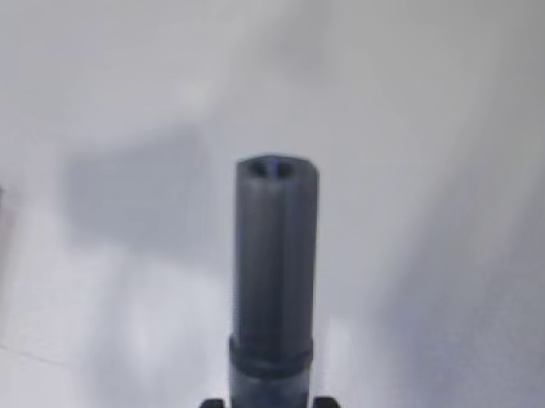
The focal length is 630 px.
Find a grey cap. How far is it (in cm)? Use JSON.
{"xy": [273, 290], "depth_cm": 9.2}
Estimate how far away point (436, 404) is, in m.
0.179
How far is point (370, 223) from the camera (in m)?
0.168
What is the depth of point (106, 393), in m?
0.180
